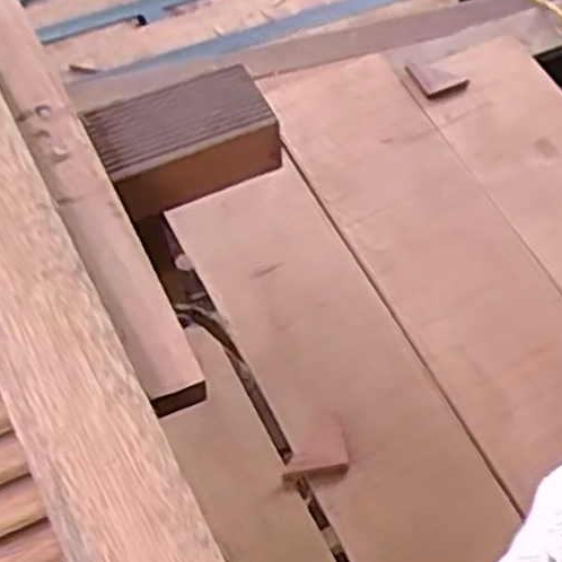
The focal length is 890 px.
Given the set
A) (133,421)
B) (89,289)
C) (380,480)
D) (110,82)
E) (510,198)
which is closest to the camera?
(133,421)

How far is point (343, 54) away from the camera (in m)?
1.417

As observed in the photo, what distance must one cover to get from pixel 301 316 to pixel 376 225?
0.167 meters

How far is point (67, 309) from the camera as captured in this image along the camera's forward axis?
45.3cm

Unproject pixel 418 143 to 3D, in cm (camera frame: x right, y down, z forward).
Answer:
(18.2, -18.1, 119.2)

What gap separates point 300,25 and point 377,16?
0.132 meters

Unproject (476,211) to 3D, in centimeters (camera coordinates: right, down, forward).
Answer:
(24.8, -8.8, 113.0)

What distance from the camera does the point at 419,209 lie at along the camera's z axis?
3.722ft

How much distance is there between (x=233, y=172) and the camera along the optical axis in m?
0.597

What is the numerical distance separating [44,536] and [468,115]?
952 millimetres

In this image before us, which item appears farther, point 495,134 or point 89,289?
point 495,134

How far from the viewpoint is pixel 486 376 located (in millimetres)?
1003

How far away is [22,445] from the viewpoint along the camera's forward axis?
0.412 m

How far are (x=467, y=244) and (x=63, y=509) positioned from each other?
0.802 meters

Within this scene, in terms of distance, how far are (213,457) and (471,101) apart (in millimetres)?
618

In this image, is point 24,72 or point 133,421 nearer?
point 133,421

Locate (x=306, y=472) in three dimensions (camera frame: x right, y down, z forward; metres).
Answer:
(0.026, 0.199, 0.922)

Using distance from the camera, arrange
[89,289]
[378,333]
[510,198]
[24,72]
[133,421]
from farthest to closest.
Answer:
[510,198], [378,333], [24,72], [89,289], [133,421]

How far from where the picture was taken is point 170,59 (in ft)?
4.685

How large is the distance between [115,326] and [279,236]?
0.637 meters

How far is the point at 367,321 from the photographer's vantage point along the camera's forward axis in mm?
1043

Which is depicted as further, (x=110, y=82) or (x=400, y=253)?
(x=110, y=82)

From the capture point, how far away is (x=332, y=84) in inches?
50.86
